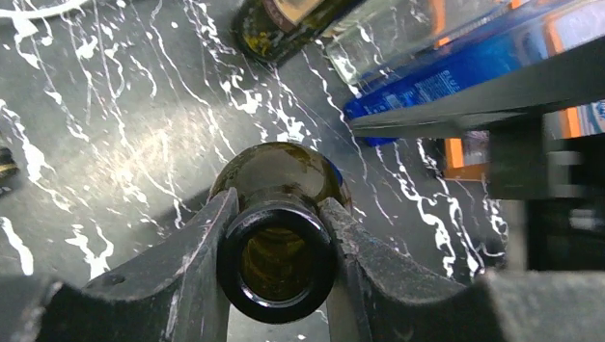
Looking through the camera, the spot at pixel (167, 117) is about 36 cm away.
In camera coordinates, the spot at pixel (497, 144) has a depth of 22 cm.
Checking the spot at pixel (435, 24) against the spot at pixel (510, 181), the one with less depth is the spot at pixel (510, 181).
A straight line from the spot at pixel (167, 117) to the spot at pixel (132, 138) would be 4 cm long.
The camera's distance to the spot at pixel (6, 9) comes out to 31 cm.
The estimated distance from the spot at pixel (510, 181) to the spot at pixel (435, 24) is 19 cm.
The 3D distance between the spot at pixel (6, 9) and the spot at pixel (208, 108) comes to 18 cm.
